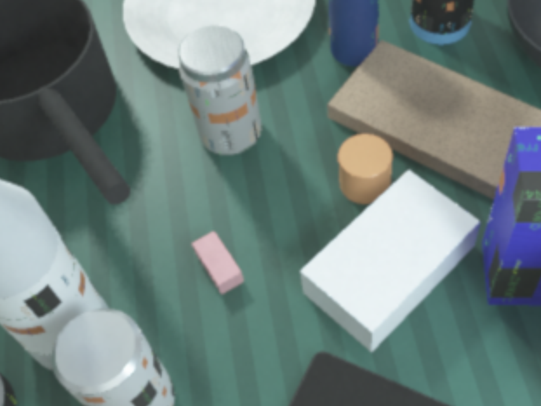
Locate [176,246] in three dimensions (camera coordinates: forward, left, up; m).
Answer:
(0.737, 0.090, -0.042)

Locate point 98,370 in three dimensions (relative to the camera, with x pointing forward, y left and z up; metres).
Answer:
(0.545, 0.122, -0.119)

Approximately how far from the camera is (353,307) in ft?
2.08

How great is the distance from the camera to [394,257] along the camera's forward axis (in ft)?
2.15

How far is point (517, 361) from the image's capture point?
0.64 metres

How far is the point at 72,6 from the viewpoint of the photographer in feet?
2.71

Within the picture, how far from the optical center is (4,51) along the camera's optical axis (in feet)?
2.89

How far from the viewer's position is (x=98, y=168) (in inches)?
25.41

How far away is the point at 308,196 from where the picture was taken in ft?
2.47

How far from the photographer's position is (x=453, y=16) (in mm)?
811

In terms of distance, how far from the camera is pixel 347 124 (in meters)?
0.79
